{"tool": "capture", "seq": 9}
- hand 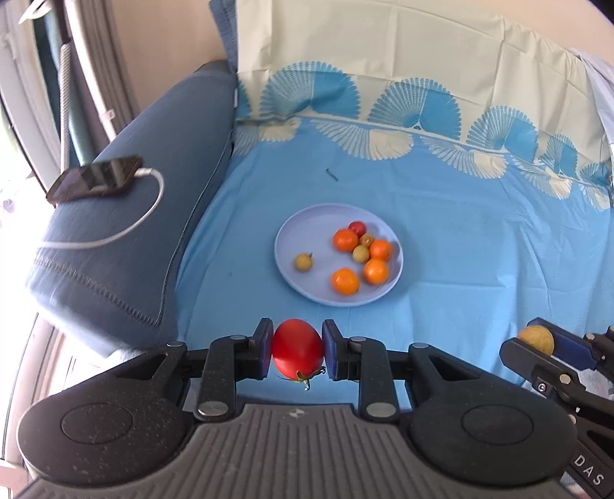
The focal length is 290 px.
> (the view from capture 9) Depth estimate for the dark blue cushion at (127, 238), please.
0.29 m.
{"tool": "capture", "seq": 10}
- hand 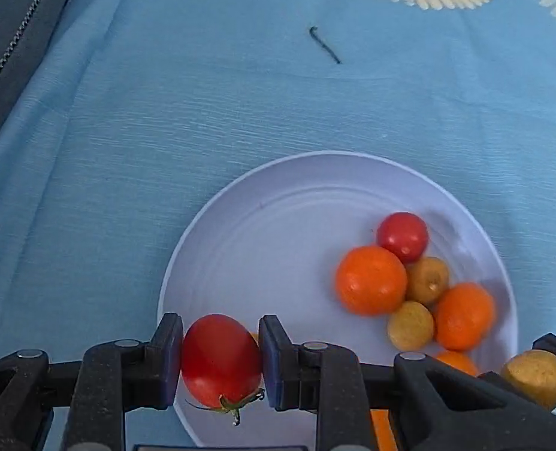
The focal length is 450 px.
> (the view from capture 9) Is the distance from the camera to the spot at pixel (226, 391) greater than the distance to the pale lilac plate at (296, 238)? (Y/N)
N.
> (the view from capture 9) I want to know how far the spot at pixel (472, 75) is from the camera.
0.54 m.
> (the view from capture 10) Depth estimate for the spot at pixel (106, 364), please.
0.09 m.
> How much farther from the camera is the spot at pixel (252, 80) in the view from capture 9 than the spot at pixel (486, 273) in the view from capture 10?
0.35 m.
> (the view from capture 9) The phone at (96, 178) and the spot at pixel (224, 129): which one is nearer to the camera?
The phone at (96, 178).
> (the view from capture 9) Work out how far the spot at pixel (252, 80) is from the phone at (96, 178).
0.46 m.
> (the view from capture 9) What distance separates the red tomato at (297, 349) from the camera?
0.12 m.
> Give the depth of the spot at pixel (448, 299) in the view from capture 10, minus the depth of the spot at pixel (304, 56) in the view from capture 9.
-0.35 m.
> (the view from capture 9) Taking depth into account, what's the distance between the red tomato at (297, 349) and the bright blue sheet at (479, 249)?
0.47 m.
